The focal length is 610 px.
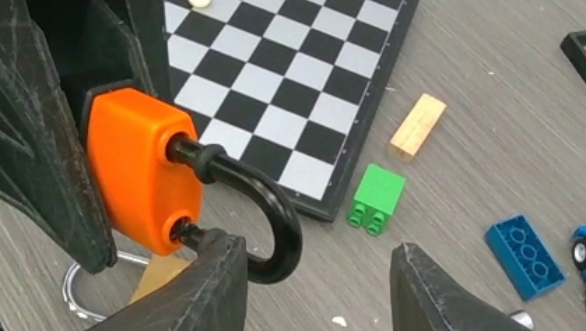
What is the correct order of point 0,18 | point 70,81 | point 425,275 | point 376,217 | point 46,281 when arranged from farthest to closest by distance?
1. point 376,217
2. point 46,281
3. point 70,81
4. point 0,18
5. point 425,275

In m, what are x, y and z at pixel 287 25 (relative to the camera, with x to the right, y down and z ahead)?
(-0.004, -0.132, 0.575)

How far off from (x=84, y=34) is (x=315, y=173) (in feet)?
1.006

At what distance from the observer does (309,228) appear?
476 mm

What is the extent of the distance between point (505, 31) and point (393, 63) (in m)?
0.170

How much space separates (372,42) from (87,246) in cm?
45.0

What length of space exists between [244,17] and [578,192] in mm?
349

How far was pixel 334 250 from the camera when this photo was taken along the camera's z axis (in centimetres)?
46.8

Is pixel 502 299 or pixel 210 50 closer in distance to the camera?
pixel 502 299

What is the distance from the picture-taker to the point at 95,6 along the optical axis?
183 mm

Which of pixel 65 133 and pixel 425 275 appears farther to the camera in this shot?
pixel 65 133

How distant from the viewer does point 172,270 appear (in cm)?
42.6

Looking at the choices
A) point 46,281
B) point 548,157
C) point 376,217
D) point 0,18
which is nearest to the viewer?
point 0,18

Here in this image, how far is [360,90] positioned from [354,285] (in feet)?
0.597

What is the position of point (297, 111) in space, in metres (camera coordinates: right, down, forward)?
(0.004, -0.046, 0.516)

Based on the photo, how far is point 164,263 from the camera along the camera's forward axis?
428 millimetres

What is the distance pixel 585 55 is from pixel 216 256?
0.610 meters

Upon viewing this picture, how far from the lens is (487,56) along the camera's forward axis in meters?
0.626

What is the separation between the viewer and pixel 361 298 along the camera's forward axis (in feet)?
1.470

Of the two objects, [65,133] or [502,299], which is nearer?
[65,133]

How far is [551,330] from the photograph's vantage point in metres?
0.455

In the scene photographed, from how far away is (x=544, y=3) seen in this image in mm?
695

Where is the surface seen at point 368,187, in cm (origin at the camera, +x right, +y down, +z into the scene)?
(5.9, 1.7, 46.7)
